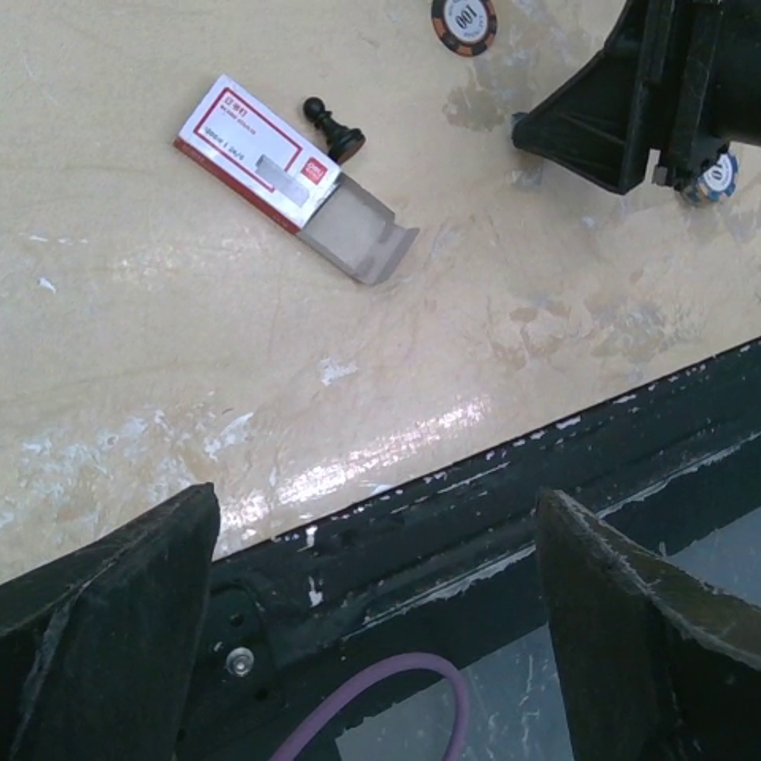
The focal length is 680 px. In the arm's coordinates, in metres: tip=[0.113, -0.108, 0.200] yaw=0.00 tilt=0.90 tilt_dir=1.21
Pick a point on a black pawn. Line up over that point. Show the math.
Black pawn: at (344, 135)
Where the gripper would land: (223, 428)
Error right in the picture ≈ 0.053 m
Error up in the picture ≈ 0.141 m
Picture right, in the arm's axes = (cos(yaw), sin(yaw)) = (cos(0.00), sin(0.00)) = (1.000, 0.000)
Picture up, in the arm's axes = (-sin(yaw), cos(yaw)) = (0.000, 1.000)
Move = error right × picture right + error up × picture up = 0.053 × (1.000, 0.000) + 0.141 × (0.000, 1.000) = (0.053, 0.141) m
New position = tip + move = (0.113, -0.108) + (0.053, 0.141) = (0.166, 0.033) m
Distance to move = √(0.053² + 0.141²) = 0.151 m
Already lined up (within 0.02 m)? 0.151 ≥ 0.02, so no
